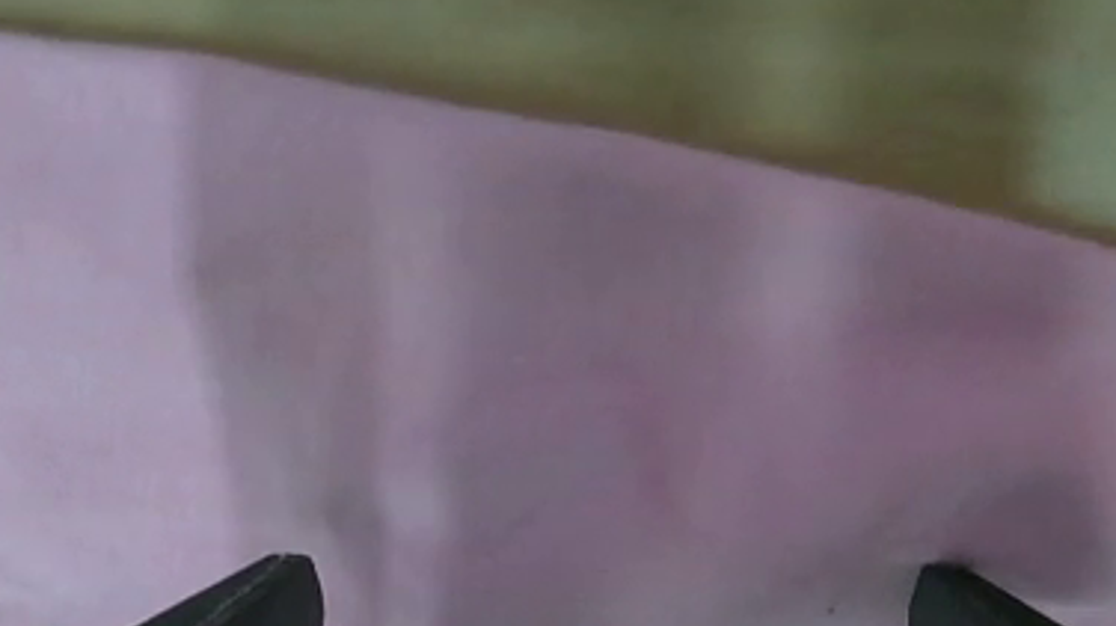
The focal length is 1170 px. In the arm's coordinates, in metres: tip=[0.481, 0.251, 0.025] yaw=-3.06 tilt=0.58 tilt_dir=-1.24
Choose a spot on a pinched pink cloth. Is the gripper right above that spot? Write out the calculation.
Pinched pink cloth: at (60, 327)
Spot straight below the gripper: (615, 561)
Error right in the image: about -0.076 m
Error up in the image: about 0.029 m
Image right, in the arm's axes = (cos(yaw), sin(yaw)) = (cos(-3.06), sin(-3.06)) = (-0.997, -0.082)
Image up, in the arm's axes = (-sin(yaw), cos(yaw)) = (0.082, -0.997)
Move = error right * image right + error up * image up = -0.076 * (-0.997, -0.082) + 0.029 * (0.082, -0.997) = (0.078, -0.023) m
Target = tip + move = (0.481, 0.251) + (0.078, -0.023) = (0.559, 0.228) m
Distance to move = sqrt(0.078^2 + (-0.023)^2) = 0.081 m
Lined up (within 0.02 m)? 0.081 >= 0.02, so no
